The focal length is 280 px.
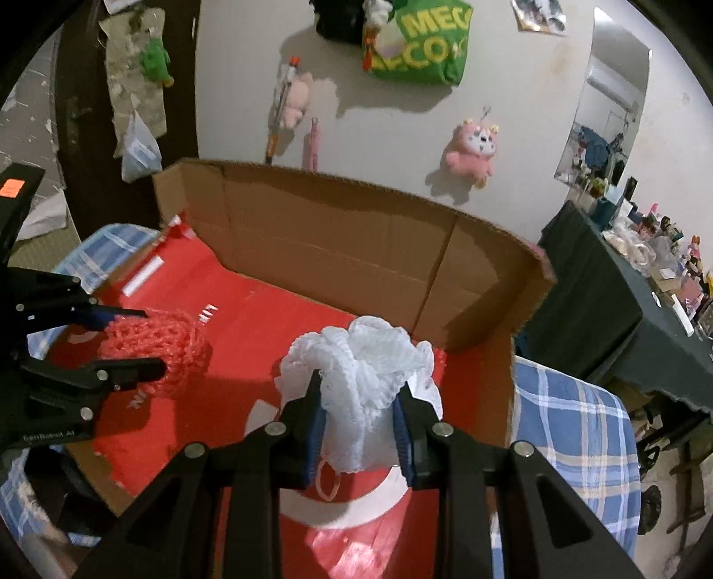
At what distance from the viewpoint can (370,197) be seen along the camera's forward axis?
0.607 ft

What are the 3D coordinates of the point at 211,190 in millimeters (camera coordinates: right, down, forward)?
(-145, -119, 227)

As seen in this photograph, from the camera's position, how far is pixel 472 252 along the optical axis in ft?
0.599

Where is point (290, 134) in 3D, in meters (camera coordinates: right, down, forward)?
(-0.289, -0.763, 0.988)

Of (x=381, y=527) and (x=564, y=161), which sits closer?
(x=381, y=527)

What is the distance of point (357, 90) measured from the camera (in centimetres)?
78.5

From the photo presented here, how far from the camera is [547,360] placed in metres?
0.710

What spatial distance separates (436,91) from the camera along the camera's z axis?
0.707 metres

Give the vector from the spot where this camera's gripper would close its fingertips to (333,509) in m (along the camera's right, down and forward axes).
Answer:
(-0.018, 0.103, 0.023)

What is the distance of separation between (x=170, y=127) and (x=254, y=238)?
1.345 metres

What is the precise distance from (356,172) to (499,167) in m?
0.577

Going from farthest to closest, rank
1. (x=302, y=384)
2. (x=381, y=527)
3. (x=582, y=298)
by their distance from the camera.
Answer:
1. (x=582, y=298)
2. (x=381, y=527)
3. (x=302, y=384)

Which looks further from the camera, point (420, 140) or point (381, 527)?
point (420, 140)

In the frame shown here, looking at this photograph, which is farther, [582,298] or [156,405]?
[582,298]

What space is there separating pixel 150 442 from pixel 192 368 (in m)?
0.090

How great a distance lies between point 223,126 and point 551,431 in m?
1.585

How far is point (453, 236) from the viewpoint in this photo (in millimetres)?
180

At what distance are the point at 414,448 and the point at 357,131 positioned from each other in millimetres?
1117

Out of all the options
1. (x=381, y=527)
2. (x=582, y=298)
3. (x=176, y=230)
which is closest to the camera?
(x=381, y=527)

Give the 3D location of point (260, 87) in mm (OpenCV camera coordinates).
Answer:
(-424, -976, 848)

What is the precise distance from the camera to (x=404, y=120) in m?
0.824

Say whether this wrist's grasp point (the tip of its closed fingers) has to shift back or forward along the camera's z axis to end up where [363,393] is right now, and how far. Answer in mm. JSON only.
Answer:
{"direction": "back", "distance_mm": 26}

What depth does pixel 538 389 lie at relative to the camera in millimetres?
235

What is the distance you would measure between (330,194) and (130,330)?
171 millimetres

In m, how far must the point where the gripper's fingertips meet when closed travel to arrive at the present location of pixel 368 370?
0.026

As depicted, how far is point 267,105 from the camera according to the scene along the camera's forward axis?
90.9 centimetres

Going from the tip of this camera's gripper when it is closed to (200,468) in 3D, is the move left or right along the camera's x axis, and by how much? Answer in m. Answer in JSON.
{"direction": "left", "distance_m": 0.044}
